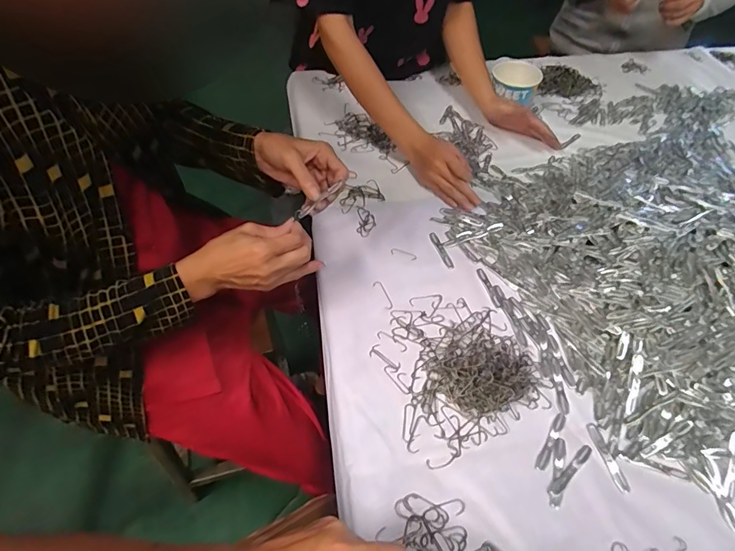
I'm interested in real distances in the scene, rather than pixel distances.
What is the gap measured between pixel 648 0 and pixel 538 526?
1.21m

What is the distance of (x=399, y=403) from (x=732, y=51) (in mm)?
1255

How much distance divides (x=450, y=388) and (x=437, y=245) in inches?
8.93

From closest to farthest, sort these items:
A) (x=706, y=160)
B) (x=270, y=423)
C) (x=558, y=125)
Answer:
(x=270, y=423)
(x=706, y=160)
(x=558, y=125)

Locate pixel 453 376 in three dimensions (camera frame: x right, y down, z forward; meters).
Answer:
(0.097, 0.114, 0.498)

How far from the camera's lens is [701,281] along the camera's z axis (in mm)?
529

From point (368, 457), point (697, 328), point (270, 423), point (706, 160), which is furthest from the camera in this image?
point (706, 160)

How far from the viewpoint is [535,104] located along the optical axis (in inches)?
35.26

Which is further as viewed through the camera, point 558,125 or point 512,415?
point 558,125

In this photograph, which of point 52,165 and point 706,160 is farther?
point 706,160

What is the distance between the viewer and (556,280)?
584 mm

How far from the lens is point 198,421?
2.016 ft

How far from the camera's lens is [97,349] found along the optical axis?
460 millimetres

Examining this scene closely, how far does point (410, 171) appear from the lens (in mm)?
754

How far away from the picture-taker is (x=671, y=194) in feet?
2.20

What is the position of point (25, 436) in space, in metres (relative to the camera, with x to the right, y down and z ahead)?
(-0.847, 0.399, 1.106)

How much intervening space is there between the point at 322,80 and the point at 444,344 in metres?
0.67

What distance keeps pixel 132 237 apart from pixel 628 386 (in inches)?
23.52

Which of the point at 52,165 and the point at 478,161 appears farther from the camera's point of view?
the point at 478,161

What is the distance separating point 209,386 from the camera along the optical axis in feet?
1.97

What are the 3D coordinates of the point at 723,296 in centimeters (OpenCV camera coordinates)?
(41.9, 2.5, 51.3)

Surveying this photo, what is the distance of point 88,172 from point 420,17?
665 mm

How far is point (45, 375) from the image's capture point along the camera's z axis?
1.754 ft
